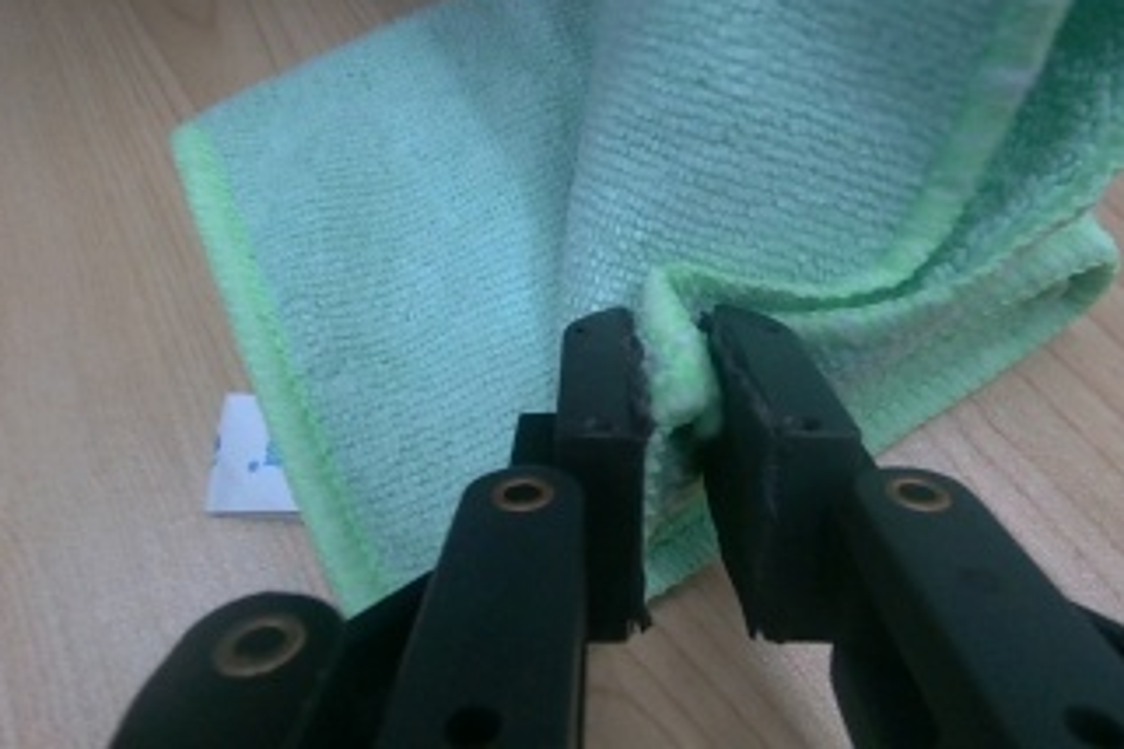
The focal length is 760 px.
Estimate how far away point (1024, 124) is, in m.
0.09
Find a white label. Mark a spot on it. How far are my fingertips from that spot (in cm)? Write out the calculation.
Where the fingertips would meet: pixel (664, 387), depth ≈ 11.2 cm
White label: pixel (246, 453), depth ≈ 13.1 cm
Ahead = object depth − fingertip depth = 13.1 − 11.2 = 1.9 cm
Right of the fingertips ≈ -7.1 cm
Down from the fingertips ≈ 1.3 cm
Total distance = √(ahead² + right² + down²) = √(1.9² + (-7.1)² + 1.3²) = 7.5 cm
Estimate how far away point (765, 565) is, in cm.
7.6
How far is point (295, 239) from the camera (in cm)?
14.3
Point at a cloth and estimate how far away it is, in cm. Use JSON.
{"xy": [775, 134], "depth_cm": 9.7}
